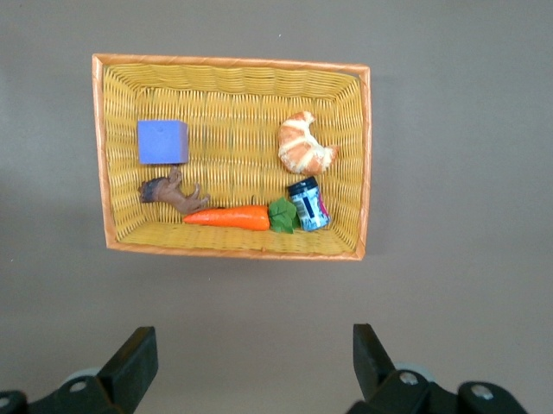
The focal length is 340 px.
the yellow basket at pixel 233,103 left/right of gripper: left
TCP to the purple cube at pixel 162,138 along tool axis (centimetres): 33.3
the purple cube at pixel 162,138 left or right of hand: left
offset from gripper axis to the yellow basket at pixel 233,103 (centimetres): left: 5.7, then up: 18.3
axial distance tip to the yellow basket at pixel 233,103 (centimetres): 38.9
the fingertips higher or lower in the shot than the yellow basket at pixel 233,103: lower
